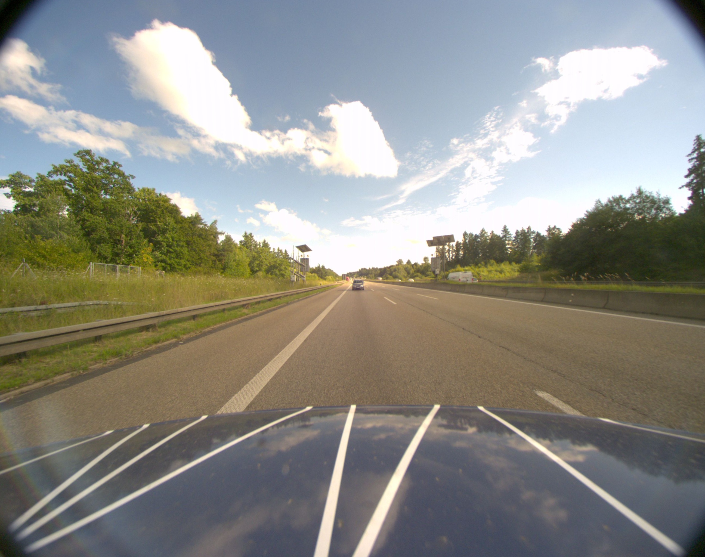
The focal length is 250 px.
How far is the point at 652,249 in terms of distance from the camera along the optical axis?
28081 mm

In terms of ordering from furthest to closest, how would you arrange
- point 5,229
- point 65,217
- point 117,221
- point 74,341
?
point 117,221, point 65,217, point 5,229, point 74,341

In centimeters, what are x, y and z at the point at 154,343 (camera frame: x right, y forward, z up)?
(-519, 644, -163)

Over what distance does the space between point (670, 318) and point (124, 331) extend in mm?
16388

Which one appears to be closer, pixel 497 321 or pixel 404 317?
pixel 497 321

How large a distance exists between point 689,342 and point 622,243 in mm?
34564

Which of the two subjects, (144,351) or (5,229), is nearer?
(144,351)

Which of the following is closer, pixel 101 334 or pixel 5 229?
pixel 101 334

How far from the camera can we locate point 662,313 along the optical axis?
8707 millimetres

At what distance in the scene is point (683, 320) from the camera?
8.07 meters

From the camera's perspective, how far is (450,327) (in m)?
8.35

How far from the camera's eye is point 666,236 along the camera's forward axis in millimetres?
27109

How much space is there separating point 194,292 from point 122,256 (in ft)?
155

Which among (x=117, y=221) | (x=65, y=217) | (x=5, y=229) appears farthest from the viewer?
(x=117, y=221)

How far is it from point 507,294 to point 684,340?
12.2 meters

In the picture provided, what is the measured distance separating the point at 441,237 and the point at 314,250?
18.0m

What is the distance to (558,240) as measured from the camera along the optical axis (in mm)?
38899

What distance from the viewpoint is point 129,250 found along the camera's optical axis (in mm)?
41861

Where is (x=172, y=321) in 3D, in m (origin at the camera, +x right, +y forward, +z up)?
(-5.40, 7.38, -1.20)

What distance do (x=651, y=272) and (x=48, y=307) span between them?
48.5 metres

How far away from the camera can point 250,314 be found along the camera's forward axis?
39.7ft

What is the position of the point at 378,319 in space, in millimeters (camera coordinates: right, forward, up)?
(995, 10135, -1564)

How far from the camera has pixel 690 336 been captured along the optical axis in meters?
6.35
